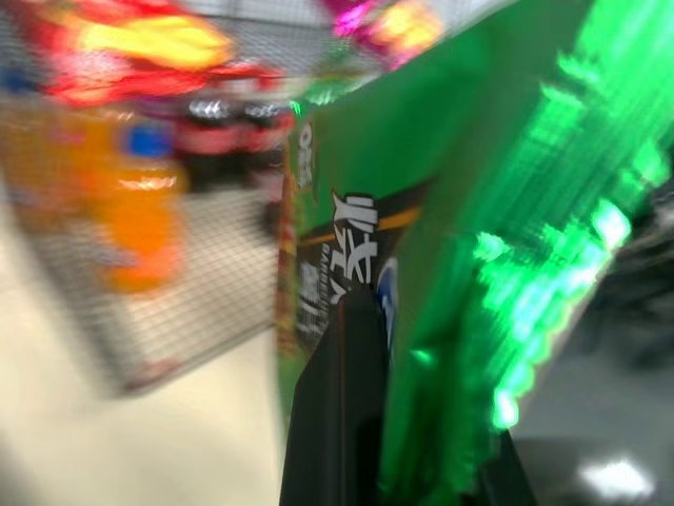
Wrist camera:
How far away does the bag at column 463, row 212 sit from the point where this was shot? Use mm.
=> 63 mm.
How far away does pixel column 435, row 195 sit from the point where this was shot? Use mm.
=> 76 mm.
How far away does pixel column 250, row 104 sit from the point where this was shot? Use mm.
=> 478 mm.
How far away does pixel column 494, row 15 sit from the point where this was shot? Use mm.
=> 71 mm.
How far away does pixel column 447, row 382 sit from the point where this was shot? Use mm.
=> 63 mm.
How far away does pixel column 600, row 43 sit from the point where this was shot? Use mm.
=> 52 mm.
